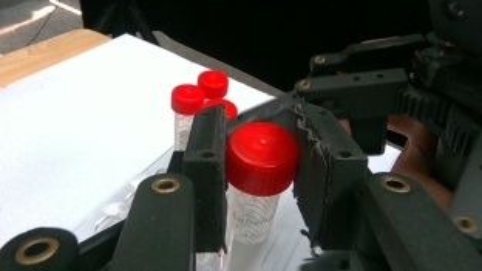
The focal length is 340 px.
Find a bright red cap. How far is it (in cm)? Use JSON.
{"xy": [249, 163], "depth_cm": 9.0}
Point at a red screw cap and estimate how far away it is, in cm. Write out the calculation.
Position in the image: (210, 79)
Edges: (198, 84), (227, 84)
Apparent span = 227 - 198 = 29 px
True span ≈ 1.9 cm
Distance = focal length × true span / apparent span = 340 × 1.9 / 29 = 22.3 cm
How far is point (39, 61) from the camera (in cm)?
46.7
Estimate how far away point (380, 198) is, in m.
0.066
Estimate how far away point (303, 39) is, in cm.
107.3
